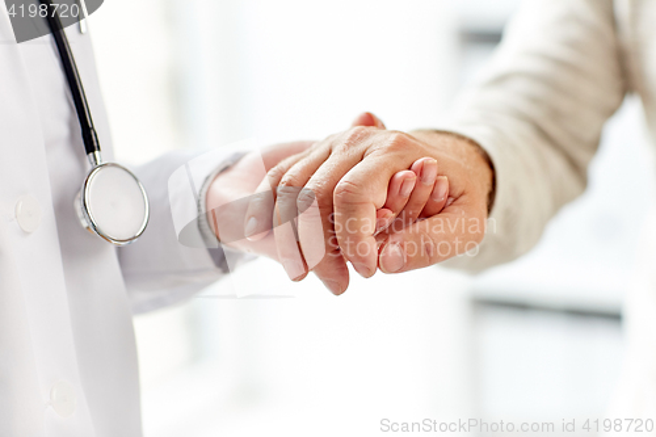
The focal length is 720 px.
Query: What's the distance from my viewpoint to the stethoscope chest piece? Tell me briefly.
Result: The stethoscope chest piece lies at roughly 39 centimetres from the camera.
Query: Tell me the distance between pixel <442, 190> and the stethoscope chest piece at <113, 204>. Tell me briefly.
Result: The estimated distance from the stethoscope chest piece at <113, 204> to pixel <442, 190> is 18 centimetres.
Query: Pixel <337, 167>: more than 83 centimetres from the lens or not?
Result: No.
